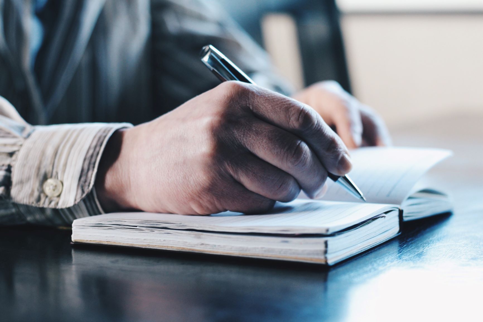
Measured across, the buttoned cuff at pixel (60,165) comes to 7.2 cm.
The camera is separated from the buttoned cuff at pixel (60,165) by 44.5 cm.
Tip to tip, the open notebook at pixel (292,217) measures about 20.7 cm.
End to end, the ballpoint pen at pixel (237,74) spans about 13.6 cm.
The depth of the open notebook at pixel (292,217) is 36.4 cm.
